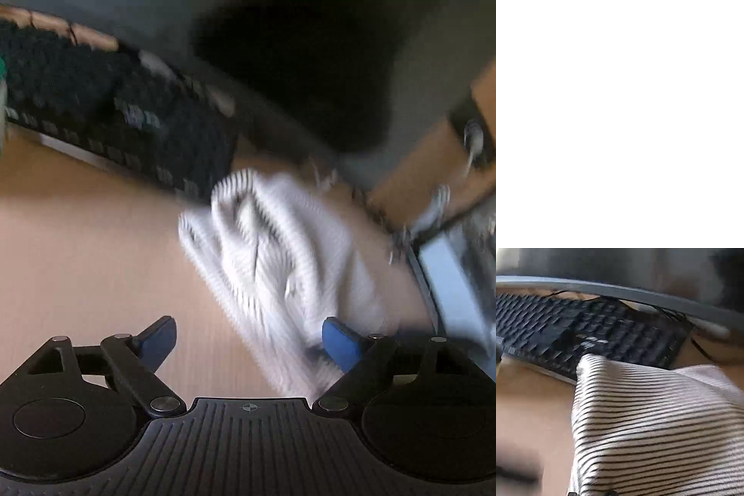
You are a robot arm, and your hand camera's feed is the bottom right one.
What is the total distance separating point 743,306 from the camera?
10.18 inches

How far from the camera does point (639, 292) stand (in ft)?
1.10

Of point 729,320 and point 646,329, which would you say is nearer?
point 729,320

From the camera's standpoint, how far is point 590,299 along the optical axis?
1.486 ft

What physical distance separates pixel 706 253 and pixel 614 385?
180 mm

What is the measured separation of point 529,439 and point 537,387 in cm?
9.3

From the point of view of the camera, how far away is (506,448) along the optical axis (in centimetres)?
27.2

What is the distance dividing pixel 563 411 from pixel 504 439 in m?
0.07

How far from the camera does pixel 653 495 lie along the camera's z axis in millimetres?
129

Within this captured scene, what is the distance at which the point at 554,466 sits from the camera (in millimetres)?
251

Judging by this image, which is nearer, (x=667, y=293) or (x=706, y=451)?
(x=706, y=451)

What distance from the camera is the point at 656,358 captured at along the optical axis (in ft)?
1.05

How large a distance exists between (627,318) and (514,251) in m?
0.25

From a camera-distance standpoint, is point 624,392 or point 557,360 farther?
point 557,360

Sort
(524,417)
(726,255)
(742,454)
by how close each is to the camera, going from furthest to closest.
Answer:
(524,417), (726,255), (742,454)

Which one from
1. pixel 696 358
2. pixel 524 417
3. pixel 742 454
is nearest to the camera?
pixel 742 454

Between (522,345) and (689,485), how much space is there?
0.33 meters

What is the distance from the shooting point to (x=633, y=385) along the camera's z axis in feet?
0.58

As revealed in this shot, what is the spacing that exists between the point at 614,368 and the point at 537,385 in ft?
0.66

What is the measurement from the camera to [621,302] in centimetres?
41.0

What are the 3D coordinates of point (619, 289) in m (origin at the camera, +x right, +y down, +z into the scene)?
(0.001, -0.104, 0.351)

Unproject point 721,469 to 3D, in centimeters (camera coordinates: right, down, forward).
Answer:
(5.4, 4.9, 13.9)

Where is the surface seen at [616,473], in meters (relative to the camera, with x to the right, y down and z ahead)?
(-0.002, 0.047, 0.130)
